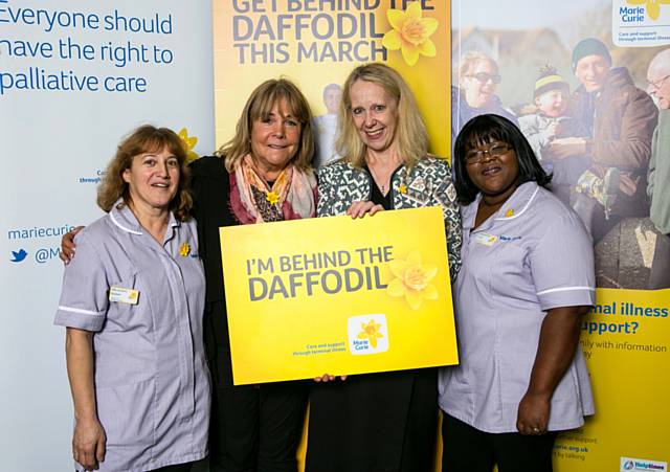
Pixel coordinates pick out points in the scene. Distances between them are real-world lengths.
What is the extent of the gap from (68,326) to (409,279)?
1.13m

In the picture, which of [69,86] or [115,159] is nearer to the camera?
[115,159]

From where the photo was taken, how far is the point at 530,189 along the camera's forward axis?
2.10m

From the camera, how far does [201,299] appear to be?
7.18ft

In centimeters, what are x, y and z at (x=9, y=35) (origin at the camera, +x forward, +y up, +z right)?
(261, 86, -139)

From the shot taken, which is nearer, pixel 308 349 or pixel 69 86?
pixel 308 349

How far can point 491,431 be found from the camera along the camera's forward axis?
6.89 ft

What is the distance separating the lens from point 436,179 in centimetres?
232

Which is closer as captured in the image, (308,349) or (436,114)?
(308,349)

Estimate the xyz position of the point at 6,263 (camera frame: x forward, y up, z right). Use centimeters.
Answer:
(266, -12, -142)

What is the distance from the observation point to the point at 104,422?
2.00 m

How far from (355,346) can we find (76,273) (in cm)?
95

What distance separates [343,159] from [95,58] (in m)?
1.29

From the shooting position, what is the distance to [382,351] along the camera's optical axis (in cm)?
211

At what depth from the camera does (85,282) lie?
6.39ft

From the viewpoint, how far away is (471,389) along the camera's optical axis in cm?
217

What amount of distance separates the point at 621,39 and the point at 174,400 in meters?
2.36

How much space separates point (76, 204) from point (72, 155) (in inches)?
8.8

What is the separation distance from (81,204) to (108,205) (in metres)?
0.78

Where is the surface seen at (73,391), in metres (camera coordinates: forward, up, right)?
(1.98, -0.50, -0.84)

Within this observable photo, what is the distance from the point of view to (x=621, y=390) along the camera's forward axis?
2.74m
